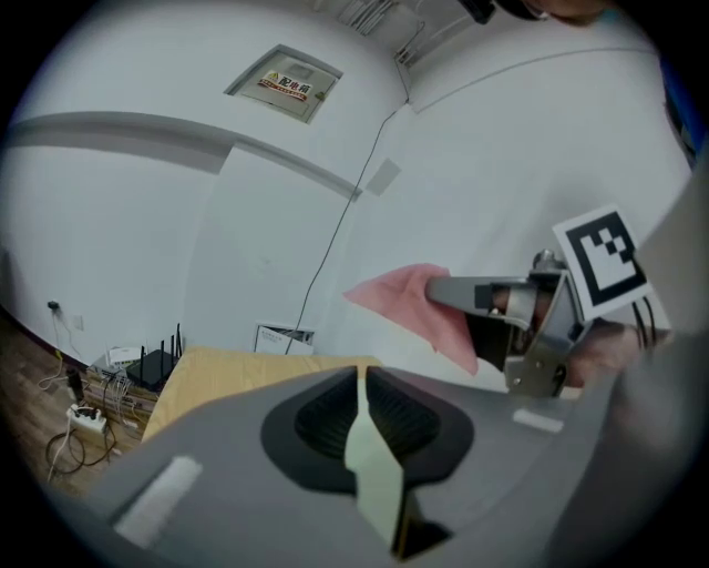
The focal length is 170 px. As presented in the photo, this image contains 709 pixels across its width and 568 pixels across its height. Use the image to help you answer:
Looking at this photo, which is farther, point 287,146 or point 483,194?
point 287,146

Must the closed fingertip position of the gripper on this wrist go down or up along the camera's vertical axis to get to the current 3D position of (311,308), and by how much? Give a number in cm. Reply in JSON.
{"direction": "down", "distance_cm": 8.3}

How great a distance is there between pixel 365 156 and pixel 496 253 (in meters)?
0.82

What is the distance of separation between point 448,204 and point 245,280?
2.858 ft

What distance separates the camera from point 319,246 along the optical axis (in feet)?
2.65

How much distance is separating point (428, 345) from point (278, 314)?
0.67 metres

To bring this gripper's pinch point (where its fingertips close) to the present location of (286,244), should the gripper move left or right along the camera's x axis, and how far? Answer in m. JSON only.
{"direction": "left", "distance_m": 0.335}

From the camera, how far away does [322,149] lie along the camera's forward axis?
68.2 centimetres

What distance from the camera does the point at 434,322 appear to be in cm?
16.6

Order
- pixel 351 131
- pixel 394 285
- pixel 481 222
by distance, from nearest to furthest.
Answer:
pixel 394 285, pixel 481 222, pixel 351 131

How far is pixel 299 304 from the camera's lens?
0.81 meters

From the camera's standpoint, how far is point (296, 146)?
2.039 ft

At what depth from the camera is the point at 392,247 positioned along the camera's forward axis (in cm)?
70.0

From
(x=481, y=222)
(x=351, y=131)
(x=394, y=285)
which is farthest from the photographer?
(x=351, y=131)

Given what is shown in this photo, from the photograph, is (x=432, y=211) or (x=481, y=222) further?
(x=432, y=211)

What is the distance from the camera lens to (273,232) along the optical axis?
2.272ft

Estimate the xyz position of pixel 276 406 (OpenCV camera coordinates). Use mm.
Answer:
(-34, 52, 57)

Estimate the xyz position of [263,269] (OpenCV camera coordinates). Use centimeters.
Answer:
(-42.5, -6.2, 69.9)

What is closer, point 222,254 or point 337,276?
point 222,254

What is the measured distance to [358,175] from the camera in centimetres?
79.4

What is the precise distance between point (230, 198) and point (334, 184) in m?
0.49

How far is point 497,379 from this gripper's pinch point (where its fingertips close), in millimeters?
394

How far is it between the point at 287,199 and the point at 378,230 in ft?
1.52

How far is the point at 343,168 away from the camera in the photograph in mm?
750

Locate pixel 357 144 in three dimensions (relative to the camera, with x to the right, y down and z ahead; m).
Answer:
(0.002, -0.750, 0.760)

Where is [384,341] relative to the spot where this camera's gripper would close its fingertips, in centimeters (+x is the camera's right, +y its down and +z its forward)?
(9.9, 17.0, 50.5)

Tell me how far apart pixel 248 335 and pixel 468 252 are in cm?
95.2
